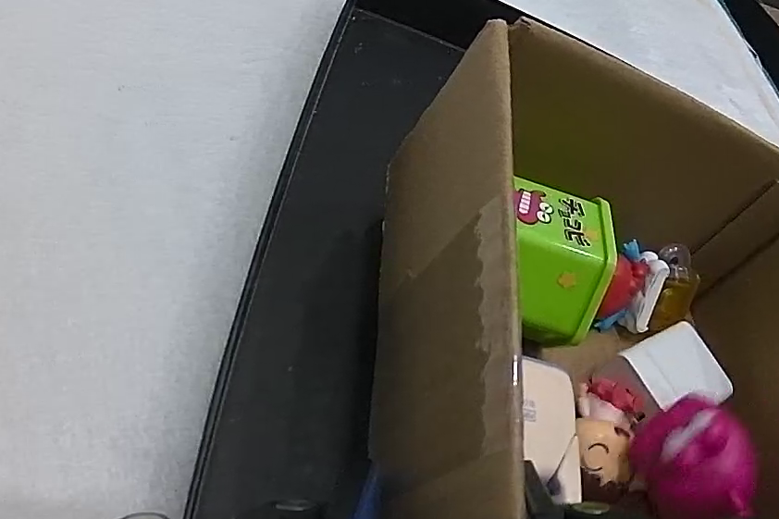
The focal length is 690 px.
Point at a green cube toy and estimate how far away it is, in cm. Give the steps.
Position in the image: (567, 237)
Opposite edges: (563, 193), (574, 343)
Size in the image = √((574 - 563)² + (343 - 193)²) = 150 px
Physical size ≈ 4.9 cm
Distance = focal length · physical size / size in the image = 690 · 4.9 / 150 = 22.5 cm
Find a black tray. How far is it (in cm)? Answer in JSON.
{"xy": [290, 404], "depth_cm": 20.3}
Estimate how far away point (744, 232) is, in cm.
25.8
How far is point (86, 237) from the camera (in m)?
0.199
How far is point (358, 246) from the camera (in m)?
0.243
